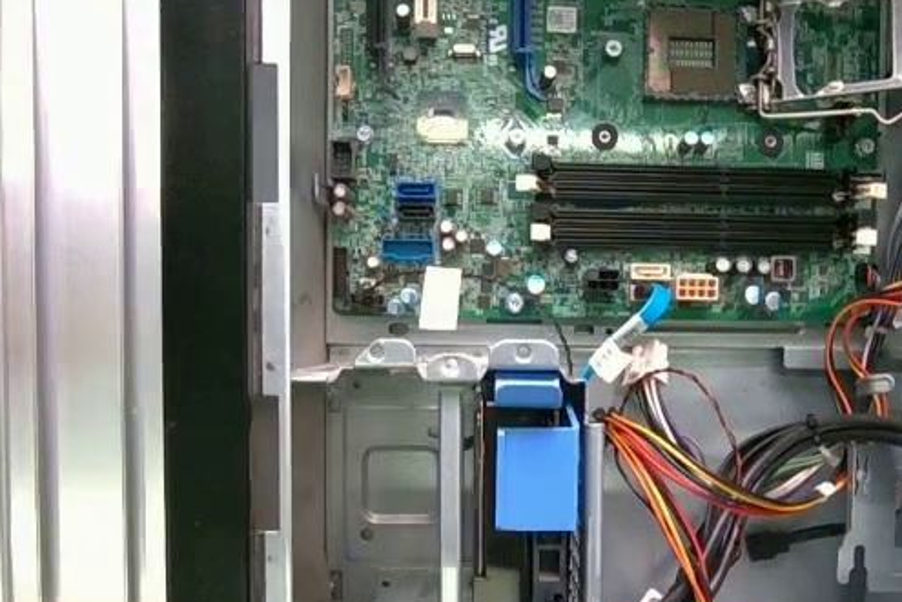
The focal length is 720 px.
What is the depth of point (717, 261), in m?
0.314
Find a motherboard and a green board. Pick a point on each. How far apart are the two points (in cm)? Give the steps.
Motherboard: at (549, 130), depth ≈ 31.9 cm
Green board: at (429, 93), depth ≈ 31.4 cm
Gap across the image ≈ 5.5 cm
Depth gap = 31.9 − 31.4 = 0.5 cm
Total distance = √(gap across the image² + depth gap²) = √(5.5² + 0.5²) = 5.5 cm
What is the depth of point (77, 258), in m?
0.328
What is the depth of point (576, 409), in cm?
19.2
